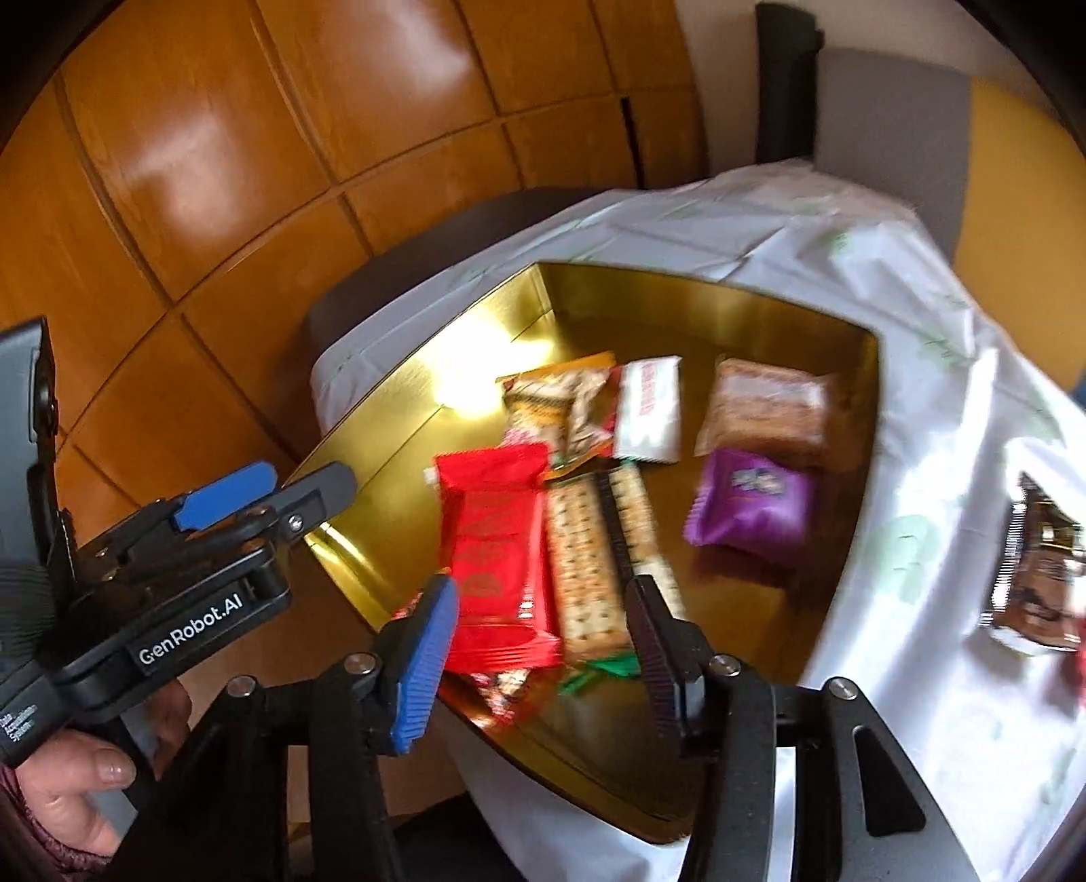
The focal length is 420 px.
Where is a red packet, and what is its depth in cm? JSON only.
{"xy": [495, 543], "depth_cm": 18.4}
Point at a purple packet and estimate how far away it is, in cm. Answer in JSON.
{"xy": [750, 506], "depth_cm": 15.3}
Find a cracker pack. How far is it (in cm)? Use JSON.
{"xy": [590, 563], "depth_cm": 17.5}
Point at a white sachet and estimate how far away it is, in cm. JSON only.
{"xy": [647, 401], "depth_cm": 23.0}
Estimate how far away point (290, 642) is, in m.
0.835
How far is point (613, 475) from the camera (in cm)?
19.8
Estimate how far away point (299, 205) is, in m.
0.555
